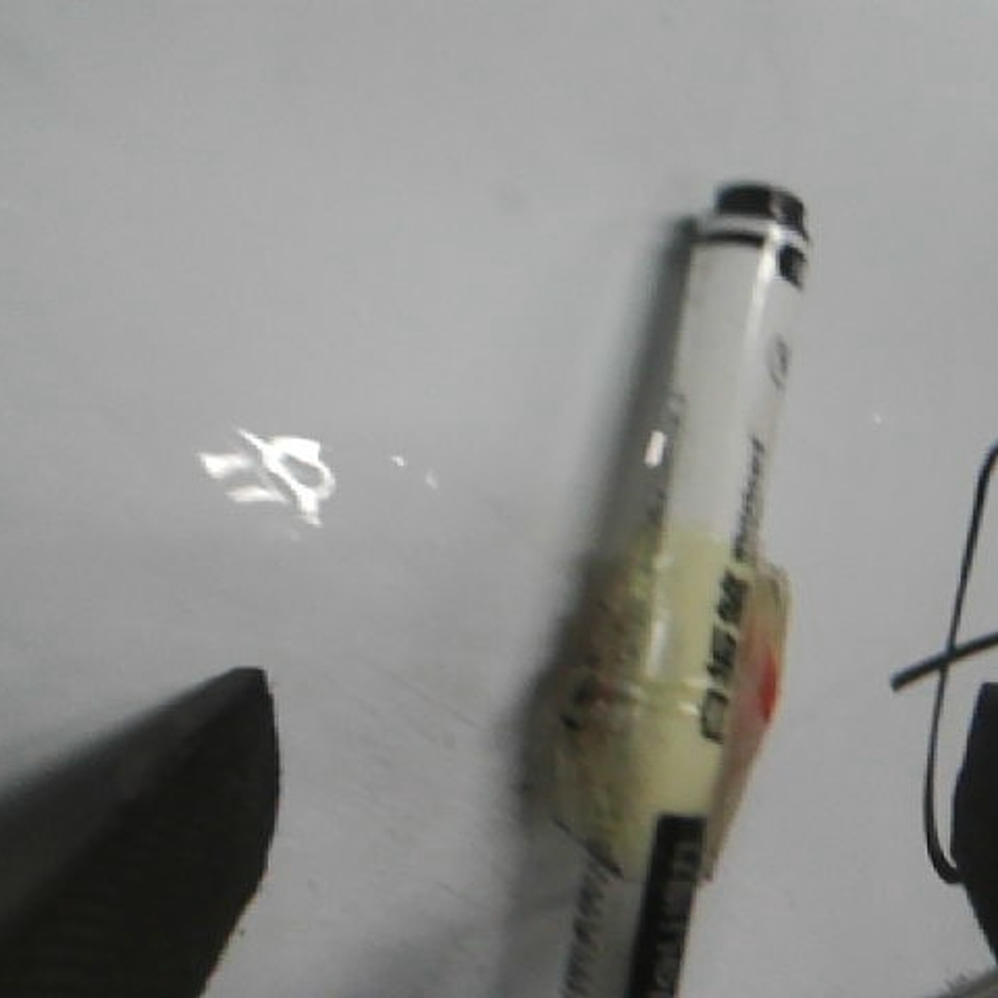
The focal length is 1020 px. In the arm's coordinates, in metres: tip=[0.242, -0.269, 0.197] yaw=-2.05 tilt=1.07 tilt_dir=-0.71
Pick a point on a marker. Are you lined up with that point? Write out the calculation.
Marker: at (728, 522)
Going straight down, the gripper lands at: (497, 853)
Error right in the picture ≈ 0.012 m
Error up in the picture ≈ 0.031 m
Picture right, in the arm's axes = (cos(yaw), sin(yaw)) = (cos(-2.05), sin(-2.05)) = (-0.461, -0.887)
Picture up, in the arm's axes = (-sin(yaw), cos(yaw)) = (0.887, -0.461)
Move = error right × picture right + error up × picture up = 0.012 × (-0.461, -0.887) + 0.031 × (0.887, -0.461) = (0.022, -0.025) m
Goal = tip + move = (0.242, -0.269) + (0.022, -0.025) = (0.264, -0.294) m
Distance to move = √(0.022² + (-0.025)²) = 0.033 m
Lined up (within 0.02 m)? 0.033 ≥ 0.02, so no
